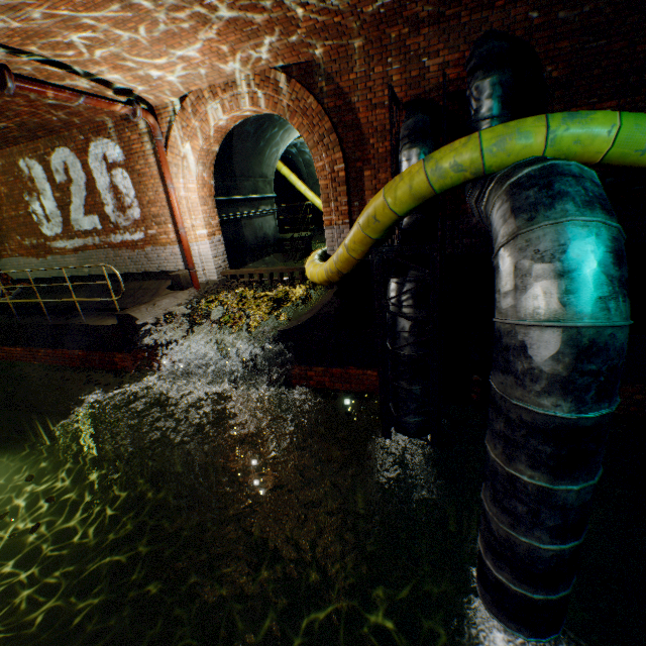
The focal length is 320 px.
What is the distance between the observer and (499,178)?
7.91ft

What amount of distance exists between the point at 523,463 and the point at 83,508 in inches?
427

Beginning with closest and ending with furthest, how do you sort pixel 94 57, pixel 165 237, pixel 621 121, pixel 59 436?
pixel 621 121 < pixel 94 57 < pixel 165 237 < pixel 59 436

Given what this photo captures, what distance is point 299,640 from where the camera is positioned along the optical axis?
563cm

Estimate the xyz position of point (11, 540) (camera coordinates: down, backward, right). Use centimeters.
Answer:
(552, -820, -790)

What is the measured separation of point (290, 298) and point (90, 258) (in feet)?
21.7

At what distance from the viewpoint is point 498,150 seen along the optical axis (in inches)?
113

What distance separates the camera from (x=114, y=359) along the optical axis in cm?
768

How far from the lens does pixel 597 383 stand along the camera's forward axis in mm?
1628

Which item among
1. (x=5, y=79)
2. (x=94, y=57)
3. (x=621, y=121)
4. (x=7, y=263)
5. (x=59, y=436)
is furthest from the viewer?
(x=7, y=263)

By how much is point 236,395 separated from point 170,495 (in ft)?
12.2

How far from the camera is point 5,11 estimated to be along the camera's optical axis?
13.2 feet

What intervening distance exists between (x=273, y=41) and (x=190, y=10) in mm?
1392

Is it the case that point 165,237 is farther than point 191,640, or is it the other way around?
point 165,237

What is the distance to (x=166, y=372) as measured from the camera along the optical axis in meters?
7.26

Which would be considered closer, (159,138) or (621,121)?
(621,121)

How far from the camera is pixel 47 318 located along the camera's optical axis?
26.2ft

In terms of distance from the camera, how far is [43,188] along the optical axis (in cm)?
940

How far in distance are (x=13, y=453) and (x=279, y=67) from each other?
13.8 m

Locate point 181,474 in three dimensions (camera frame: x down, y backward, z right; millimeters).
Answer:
(3990, -8484, -3725)

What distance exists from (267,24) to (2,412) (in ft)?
44.4

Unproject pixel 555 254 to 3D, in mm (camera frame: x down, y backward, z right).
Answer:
(-349, -1654, 1192)

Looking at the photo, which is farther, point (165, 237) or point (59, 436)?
point (59, 436)
